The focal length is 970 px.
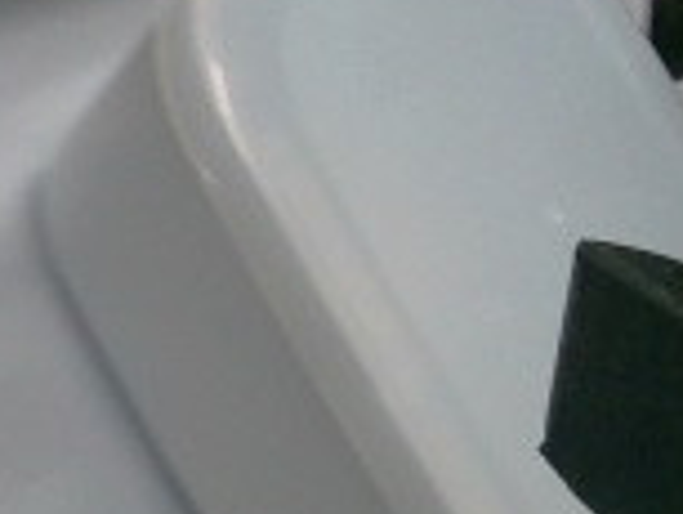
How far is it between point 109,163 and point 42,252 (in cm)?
3.3

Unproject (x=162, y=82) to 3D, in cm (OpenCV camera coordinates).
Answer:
(-2.6, -2.5, 13.7)

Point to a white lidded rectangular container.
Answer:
[439, 194]

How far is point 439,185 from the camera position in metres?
0.16

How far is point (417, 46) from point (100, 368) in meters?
0.08

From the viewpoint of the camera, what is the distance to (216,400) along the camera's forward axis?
16.0cm

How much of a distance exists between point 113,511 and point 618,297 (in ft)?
0.33

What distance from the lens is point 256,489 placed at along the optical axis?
0.16m

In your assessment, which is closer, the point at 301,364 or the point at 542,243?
the point at 301,364

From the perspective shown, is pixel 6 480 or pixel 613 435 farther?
pixel 6 480

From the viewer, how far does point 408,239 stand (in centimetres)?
14.8

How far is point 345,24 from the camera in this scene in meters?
0.16

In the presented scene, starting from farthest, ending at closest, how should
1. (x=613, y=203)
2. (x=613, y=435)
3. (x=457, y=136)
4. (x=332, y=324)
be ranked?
(x=613, y=203) > (x=457, y=136) > (x=332, y=324) > (x=613, y=435)

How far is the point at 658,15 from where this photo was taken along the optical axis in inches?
8.91

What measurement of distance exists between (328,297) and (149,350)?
0.148ft

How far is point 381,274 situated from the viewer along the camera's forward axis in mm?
142

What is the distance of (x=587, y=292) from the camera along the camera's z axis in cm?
10.8

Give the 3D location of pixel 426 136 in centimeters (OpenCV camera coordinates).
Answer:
(1.3, -1.9, 15.9)
